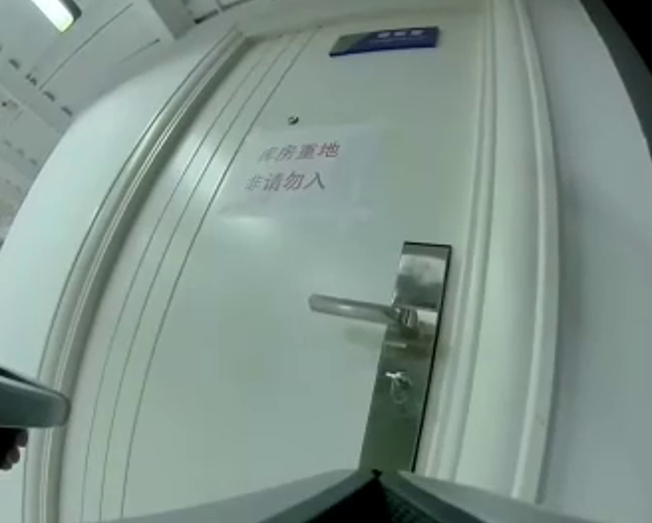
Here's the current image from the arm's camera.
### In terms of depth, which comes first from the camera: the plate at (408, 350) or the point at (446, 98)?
The nearer one is the plate at (408, 350).

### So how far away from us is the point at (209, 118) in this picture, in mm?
Looks like 870 mm.

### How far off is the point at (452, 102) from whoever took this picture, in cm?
Roughly 53.9 cm from the viewpoint.

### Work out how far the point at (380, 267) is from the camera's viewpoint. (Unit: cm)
That's 42.7 cm.

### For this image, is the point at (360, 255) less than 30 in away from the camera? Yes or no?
yes

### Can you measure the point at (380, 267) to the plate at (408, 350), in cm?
I'd say 13.1 cm.

